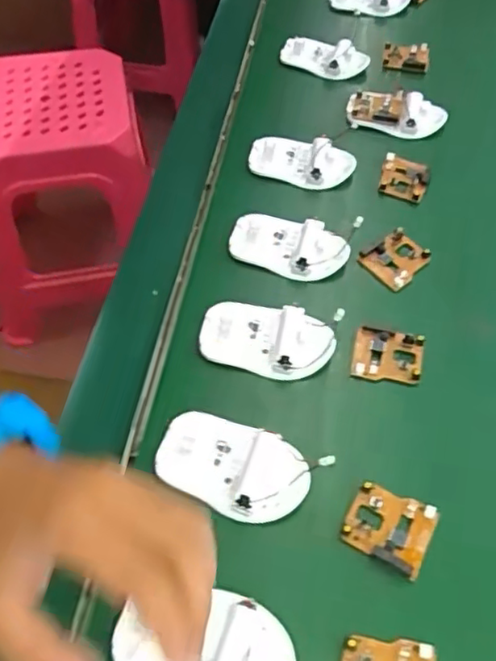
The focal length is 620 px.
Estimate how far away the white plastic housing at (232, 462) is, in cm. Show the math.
Endpoints: (159, 446), (307, 494)
Physical size ≈ 10.1 cm
Apparent size = √((307 − 159)² + (494 − 446)²) = 156 px
Depth = focal length × physical size / apparent size = 620 × 10.1 / 156 = 40.1 cm
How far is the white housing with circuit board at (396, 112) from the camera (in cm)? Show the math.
Endpoints: (346, 116), (447, 116)
Physical size ≈ 10.4 cm
Apparent size = 447 − 346 = 101 px
Depth = focal length × physical size / apparent size = 620 × 10.4 / 101 = 63.8 cm
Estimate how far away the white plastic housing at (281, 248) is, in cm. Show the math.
Endpoints: (228, 241), (350, 253)
Physical size ≈ 10.4 cm
Apparent size = √((350 − 228)² + (253 − 241)²) = 123 px
Depth = focal length × physical size / apparent size = 620 × 10.4 / 123 = 52.4 cm
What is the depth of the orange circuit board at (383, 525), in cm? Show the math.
Endpoints: (345, 513), (429, 545)
Physical size ≈ 5.6 cm
Apparent size = √((429 − 345)² + (545 − 513)²) = 90 px
Depth = focal length × physical size / apparent size = 620 × 5.6 / 90 = 38.6 cm
